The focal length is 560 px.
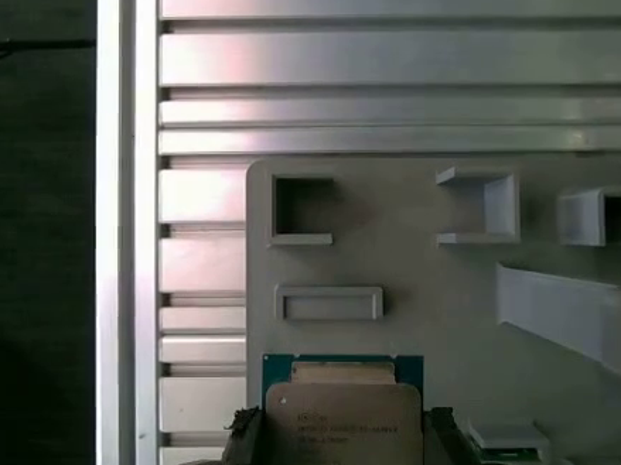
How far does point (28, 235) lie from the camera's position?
3.838ft

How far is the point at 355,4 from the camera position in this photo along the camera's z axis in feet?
1.060

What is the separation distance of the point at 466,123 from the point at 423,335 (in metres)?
0.124

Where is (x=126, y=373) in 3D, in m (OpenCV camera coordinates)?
(-0.106, 0.082, 0.326)

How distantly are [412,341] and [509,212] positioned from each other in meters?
0.090

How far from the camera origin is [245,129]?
324 millimetres

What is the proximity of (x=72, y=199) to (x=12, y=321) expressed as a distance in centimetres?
28.1

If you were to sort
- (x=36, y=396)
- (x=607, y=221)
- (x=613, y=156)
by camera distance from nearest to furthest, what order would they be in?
(x=607, y=221) → (x=613, y=156) → (x=36, y=396)

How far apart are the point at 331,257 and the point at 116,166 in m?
0.135

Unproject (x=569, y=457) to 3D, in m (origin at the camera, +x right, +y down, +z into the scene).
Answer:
(0.145, 0.126, 0.318)

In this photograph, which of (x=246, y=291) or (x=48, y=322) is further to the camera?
(x=48, y=322)

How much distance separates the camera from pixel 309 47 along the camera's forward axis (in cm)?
32.3

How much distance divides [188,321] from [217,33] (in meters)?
0.169

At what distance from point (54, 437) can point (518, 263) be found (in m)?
1.140

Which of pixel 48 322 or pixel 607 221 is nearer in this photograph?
pixel 607 221

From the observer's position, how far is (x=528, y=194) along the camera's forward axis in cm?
31.8

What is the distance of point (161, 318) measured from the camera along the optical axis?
1.068 ft

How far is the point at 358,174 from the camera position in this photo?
0.318m

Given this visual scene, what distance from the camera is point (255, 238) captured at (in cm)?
31.8

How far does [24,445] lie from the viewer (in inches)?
45.83

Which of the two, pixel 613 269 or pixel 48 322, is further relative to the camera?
pixel 48 322

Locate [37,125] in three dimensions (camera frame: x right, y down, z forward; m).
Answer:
(-0.580, -0.228, 1.176)

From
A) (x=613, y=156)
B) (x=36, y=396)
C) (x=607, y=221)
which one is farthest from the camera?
(x=36, y=396)
